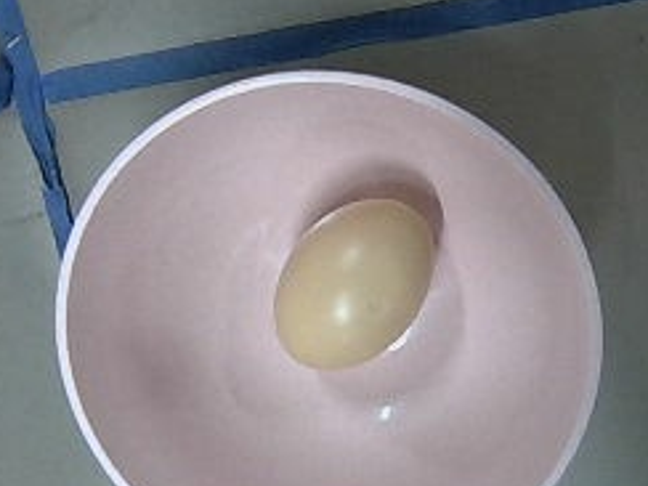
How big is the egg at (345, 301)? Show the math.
Physical size ~ 5.6 cm
Endpoints: (312, 369), (395, 202)
Apparent size = sqrt((395 - 312)**2 + (369 - 202)**2) = 186 px
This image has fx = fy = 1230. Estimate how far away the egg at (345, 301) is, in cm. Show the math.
Distance = focal length * physical size / apparent size = 1230 * 5.6 / 186 = 37.0 cm
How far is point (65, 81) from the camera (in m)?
0.385
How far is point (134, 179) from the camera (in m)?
0.337
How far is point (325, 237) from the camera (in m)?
0.366
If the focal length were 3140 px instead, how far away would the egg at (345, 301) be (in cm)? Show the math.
Distance = focal length * physical size / apparent size = 3140 * 5.6 / 186 = 94.5 cm
